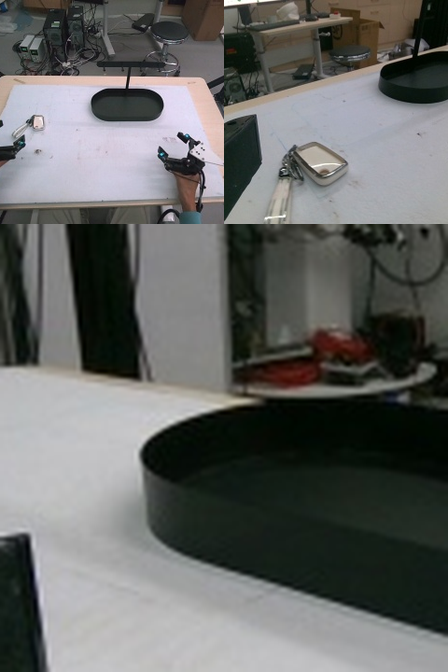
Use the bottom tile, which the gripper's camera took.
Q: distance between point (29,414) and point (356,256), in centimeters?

303.3cm.

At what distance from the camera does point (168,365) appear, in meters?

2.626m.

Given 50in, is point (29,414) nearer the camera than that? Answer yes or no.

Yes.

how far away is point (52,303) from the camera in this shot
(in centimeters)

193.2cm.

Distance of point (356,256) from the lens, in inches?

135.7in.

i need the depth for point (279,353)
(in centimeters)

311.6cm.

